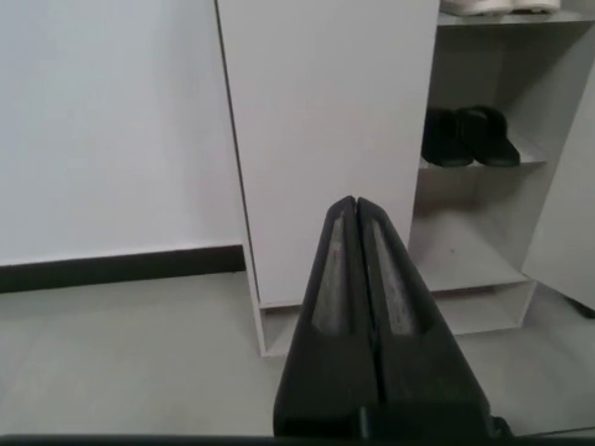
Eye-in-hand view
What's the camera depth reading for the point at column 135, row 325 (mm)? About 765 millimetres from the camera.
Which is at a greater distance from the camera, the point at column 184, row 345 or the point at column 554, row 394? It's the point at column 184, row 345.
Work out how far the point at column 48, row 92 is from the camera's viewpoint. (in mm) Approximately 652 millimetres.
